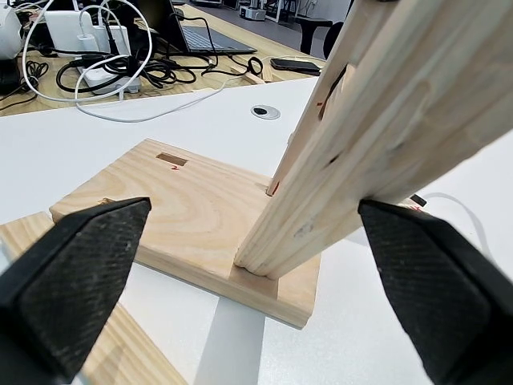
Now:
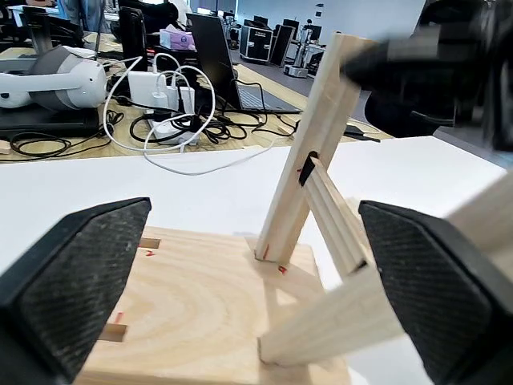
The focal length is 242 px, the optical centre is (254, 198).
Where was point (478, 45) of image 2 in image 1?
out of view
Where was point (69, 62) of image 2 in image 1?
out of view
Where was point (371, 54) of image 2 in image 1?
out of view
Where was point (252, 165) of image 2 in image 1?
[203, 108]
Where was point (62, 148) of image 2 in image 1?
out of view
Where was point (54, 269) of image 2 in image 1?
on the gripper
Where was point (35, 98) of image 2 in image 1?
out of view
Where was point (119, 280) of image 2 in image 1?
on the gripper
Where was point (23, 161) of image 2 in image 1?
out of view
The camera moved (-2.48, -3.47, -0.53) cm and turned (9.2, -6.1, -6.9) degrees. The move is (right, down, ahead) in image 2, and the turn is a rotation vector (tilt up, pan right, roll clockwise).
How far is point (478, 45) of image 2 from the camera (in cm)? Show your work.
In image 1: out of view, so can't triangulate
Depth by eye ≈ 14.2 cm
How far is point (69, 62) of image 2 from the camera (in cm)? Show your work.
In image 1: out of view, so can't triangulate
Depth by eye ≈ 47.6 cm
